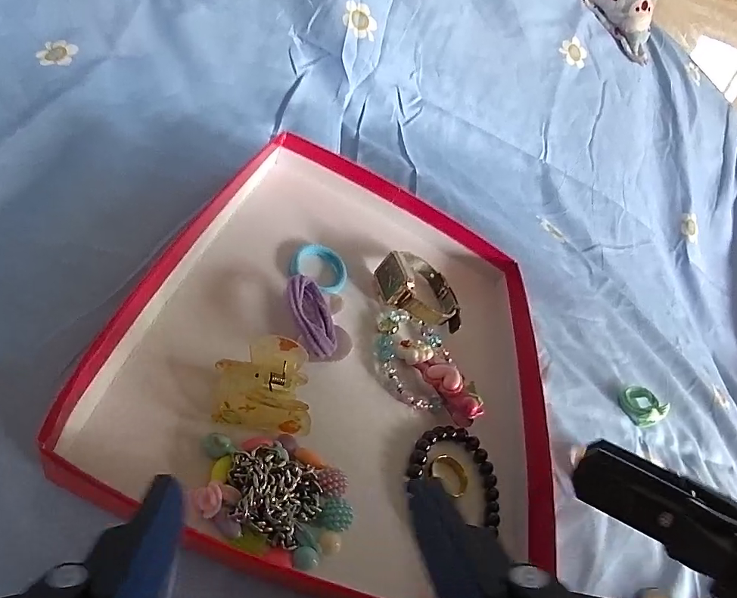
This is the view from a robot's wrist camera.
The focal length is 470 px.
### From the camera's point of view, is the spot at (509,354) more than 50 cm away?
No.

### Could you estimate how far the spot at (680,410) is from the camera?
Roughly 38.7 cm.

### Distance, the spot at (421,133) to the spot at (509,354)?
Roughly 30.9 cm.

### How far does the camera sit from the spot at (421,133)?
Roughly 51.3 cm.

